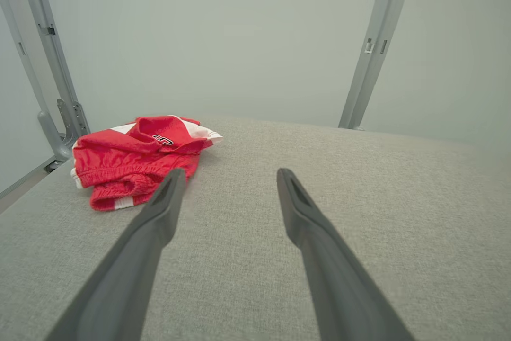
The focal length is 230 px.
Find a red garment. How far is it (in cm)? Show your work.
Location: (127, 155)
Edge pixels: (75, 181), (220, 135)
Apparent span = √((220 - 75)² + (181 - 135)²) = 152 px
Real span ≈ 17.0 cm
Distance from the camera = focal length × real span / apparent span = 230 × 17.0 / 152 = 25.7 cm
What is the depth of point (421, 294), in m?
0.178
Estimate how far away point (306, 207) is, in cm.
8.6
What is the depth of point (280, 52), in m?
0.628
